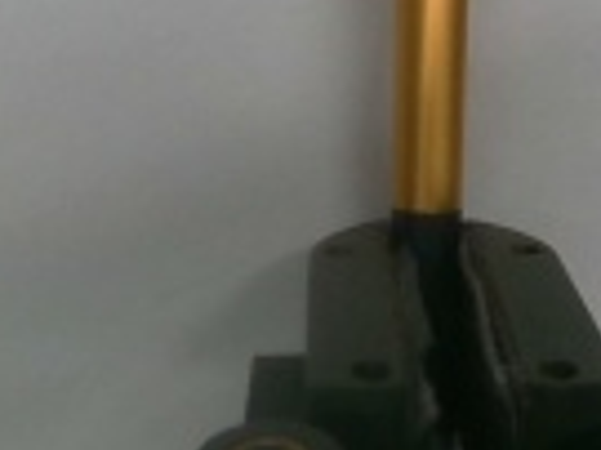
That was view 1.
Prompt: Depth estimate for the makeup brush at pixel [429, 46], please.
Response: 0.093 metres

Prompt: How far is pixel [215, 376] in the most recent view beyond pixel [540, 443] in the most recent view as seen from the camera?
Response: 0.040 metres

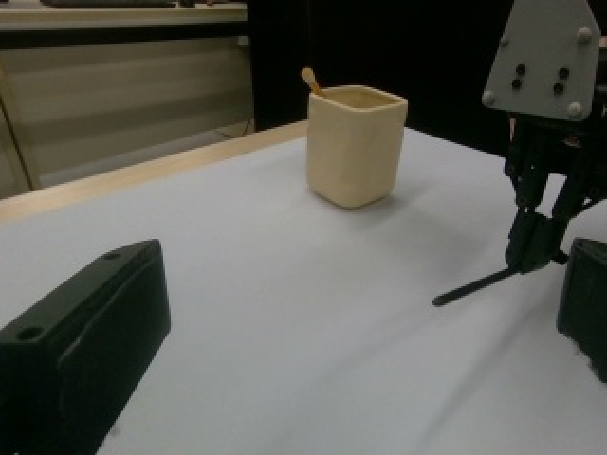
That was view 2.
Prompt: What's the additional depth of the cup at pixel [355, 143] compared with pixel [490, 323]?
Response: 0.093 metres

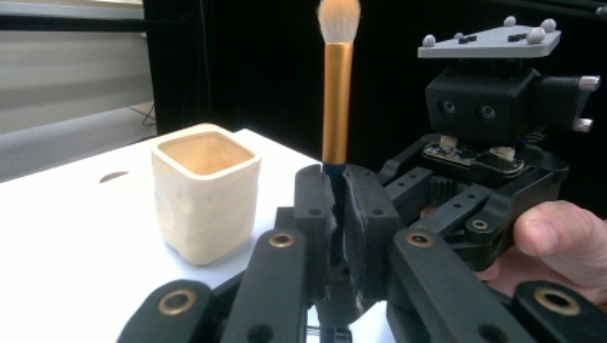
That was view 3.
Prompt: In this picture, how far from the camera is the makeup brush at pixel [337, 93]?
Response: 0.092 metres

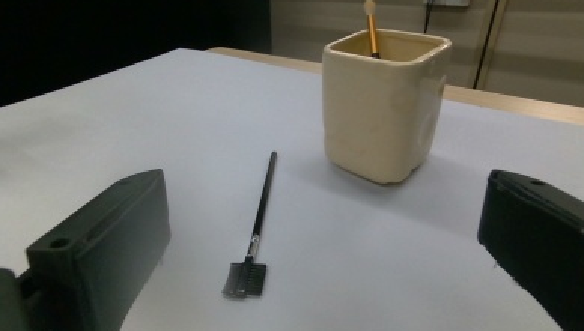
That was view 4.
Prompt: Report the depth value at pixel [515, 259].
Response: 0.077 metres

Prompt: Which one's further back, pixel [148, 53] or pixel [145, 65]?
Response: Pixel [148, 53]

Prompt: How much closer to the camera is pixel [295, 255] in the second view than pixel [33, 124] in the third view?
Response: 0.885 metres

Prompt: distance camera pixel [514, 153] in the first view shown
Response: 0.113 metres

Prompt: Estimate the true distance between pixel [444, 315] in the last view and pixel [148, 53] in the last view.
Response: 1.054 metres

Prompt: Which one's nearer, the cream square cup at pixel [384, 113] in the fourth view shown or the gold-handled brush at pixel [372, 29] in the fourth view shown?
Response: The cream square cup

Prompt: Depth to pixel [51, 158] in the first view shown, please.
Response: 0.106 metres

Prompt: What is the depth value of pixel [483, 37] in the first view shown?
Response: 0.111 metres

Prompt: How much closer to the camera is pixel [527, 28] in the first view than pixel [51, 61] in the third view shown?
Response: 1.112 metres

